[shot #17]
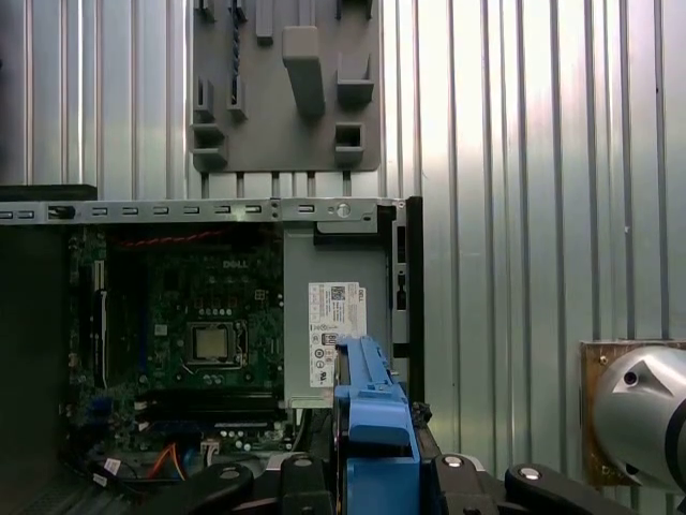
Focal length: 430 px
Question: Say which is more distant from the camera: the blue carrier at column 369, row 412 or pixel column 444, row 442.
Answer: Pixel column 444, row 442

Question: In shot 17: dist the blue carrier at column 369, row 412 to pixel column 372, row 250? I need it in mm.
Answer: 198 millimetres

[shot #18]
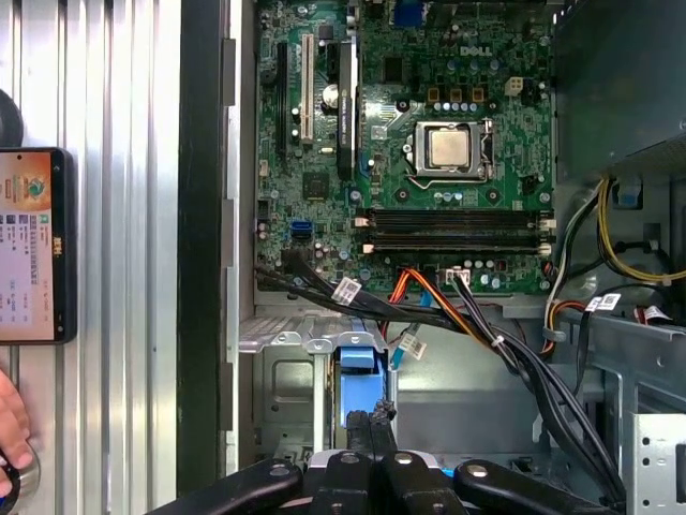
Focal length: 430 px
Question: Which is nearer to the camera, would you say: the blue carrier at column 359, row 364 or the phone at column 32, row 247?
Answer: The blue carrier

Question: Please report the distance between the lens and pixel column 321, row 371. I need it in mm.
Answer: 210 millimetres

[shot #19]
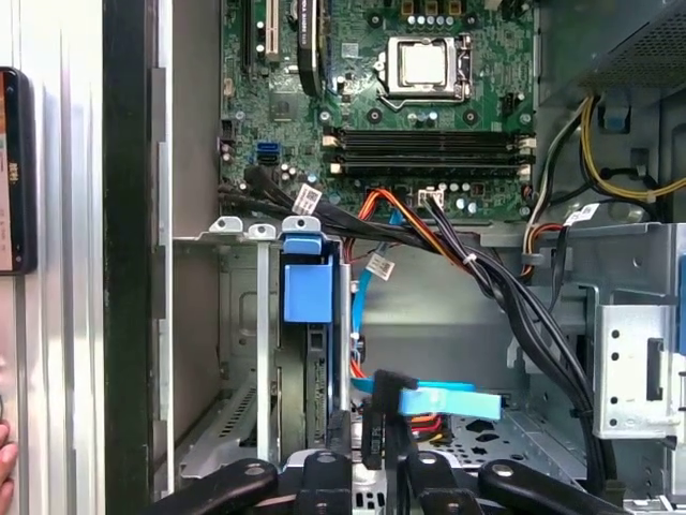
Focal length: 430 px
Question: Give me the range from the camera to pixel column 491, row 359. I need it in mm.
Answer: 350 millimetres

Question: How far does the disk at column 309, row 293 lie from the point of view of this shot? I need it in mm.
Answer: 192 millimetres

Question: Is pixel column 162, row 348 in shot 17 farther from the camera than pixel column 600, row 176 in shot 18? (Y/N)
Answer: Y

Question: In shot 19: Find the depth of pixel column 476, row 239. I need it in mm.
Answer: 341 millimetres

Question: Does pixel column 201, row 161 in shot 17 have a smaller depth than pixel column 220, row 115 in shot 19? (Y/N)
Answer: N

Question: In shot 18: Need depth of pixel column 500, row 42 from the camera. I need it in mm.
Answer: 350 millimetres

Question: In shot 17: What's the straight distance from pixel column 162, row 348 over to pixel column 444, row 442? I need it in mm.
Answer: 325 millimetres

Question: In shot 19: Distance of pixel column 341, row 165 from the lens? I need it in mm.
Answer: 301 millimetres

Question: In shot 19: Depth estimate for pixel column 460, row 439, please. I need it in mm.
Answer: 283 millimetres

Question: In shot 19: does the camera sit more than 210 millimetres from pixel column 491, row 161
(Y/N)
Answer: Y

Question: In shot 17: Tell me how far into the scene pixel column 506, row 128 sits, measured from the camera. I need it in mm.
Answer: 473 millimetres

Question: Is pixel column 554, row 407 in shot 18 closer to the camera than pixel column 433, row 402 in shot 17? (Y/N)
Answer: Y

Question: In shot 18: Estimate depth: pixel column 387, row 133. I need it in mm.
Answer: 350 millimetres

